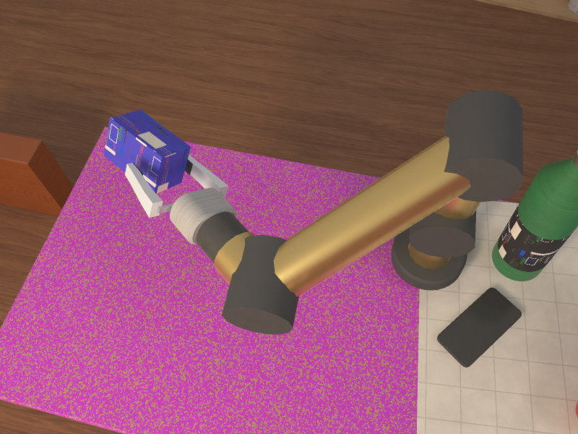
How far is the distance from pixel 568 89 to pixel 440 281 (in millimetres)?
1587

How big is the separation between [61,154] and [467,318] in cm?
169.7

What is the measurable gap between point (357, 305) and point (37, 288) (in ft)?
1.87

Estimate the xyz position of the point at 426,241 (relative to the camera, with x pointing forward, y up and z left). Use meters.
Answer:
(0.864, -0.036, -0.207)

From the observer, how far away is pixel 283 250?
0.76m

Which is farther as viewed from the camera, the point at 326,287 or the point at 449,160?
the point at 326,287

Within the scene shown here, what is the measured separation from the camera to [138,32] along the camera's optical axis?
244.8 cm

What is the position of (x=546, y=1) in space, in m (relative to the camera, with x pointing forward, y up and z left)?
(2.411, 0.903, -1.082)

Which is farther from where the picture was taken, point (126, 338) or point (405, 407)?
point (126, 338)

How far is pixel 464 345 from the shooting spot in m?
0.93

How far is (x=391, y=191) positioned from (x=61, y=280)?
2.098 ft

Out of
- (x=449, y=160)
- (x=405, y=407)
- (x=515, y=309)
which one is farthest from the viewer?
(x=515, y=309)

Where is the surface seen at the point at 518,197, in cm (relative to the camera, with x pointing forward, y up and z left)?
(196.3, 6.6, -78.5)

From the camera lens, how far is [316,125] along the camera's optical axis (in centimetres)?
215.7

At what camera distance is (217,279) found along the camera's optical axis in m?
1.02

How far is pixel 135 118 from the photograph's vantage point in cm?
93.0

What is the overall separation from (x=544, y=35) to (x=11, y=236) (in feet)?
7.17

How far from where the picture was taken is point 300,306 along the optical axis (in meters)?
0.99

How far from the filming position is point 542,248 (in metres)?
0.88

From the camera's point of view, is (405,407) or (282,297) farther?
(405,407)

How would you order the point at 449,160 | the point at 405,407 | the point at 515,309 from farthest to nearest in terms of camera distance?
the point at 515,309 → the point at 405,407 → the point at 449,160

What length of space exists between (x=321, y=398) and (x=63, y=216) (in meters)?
0.59

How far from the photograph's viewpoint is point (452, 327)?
949mm
